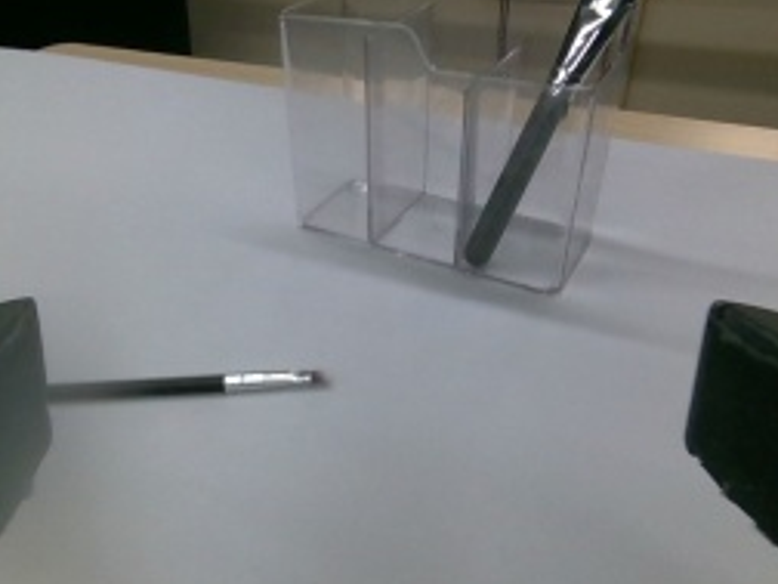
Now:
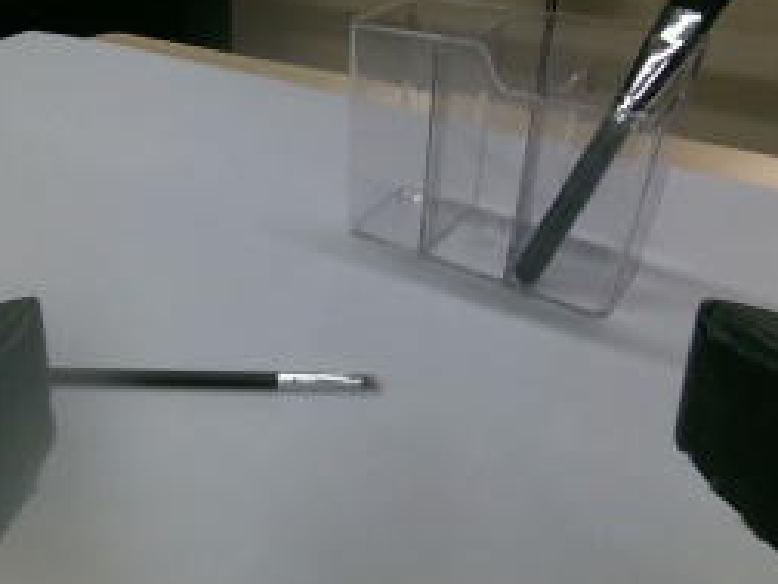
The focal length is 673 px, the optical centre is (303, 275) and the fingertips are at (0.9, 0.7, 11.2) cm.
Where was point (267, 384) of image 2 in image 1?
[219, 387]
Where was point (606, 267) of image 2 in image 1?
[555, 244]
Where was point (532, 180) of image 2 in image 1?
[473, 161]
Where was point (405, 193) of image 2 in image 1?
[356, 183]
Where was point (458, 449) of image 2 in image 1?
[414, 440]
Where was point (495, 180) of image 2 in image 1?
[444, 165]
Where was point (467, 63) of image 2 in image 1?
[398, 47]
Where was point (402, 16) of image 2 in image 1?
[336, 5]
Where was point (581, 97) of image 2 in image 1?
[518, 73]
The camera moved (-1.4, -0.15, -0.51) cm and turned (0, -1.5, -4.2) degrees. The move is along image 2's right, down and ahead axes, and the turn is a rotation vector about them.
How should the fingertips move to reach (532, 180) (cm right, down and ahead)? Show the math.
Match in image 1: (473, 161)
Lens distortion: small
Corrected for the turn = (473, 161) rotated by (0, 1.5, 4.2) degrees = (500, 174)
Parallax in x = 500 - 532 = -32 px
Pixels from centre = 500 - 303 = 197 px
Depth = (focal length · move right - pixels from centre · move ahead) / parallax = (673 · (-1.4) - 197 · (-0.51)) / (-32) = (-942.2 - (-100.47)) / (-32) = -841.73 / (-32) = 26.3 cm
Right of the camera = (x - centre x) · depth / focal length = (532 - 303) · 26.3 / 673 = 8.9 cm
Down from the camera = (y - centre y) · depth / focal length = (180 - 275) · 26.3 / 673 = -3.7 cm
Offset = (right, down, depth) - fingertips = (8.9, -3.7, 26.3) - (0.9, 0.7, 11.2) = (8.0, -4.4, 15.1) cm
Between the fingers? no
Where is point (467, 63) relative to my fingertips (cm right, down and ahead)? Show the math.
Match in image 1: (398, 47)
Lens distortion: small
Corrected for the turn = (398, 47) rotated by (0, 1.5, 4.2) degrees = (433, 54)
Parallax in x = 433 - 467 = -34 px
Pixels from centre = 433 - 303 = 130 px
Depth = (focal length · move right - pixels from centre · move ahead) / parallax = (673 · (-1.4) - 130 · (-0.51)) / (-34) = (-942.2 - (-66.3)) / (-34) = -875.9 / (-34) = 25.8 cm
Right of the camera = (x - centre x) · depth / focal length = (467 - 303) · 25.8 / 673 = 6.3 cm
Down from the camera = (y - centre y) · depth / focal length = (63 - 275) · 25.8 / 673 = -8.1 cm
Offset = (right, down, depth) - fingertips = (6.3, -8.1, 25.8) - (0.9, 0.7, 11.2) = (5.4, -8.8, 14.6) cm
Between the fingers? no
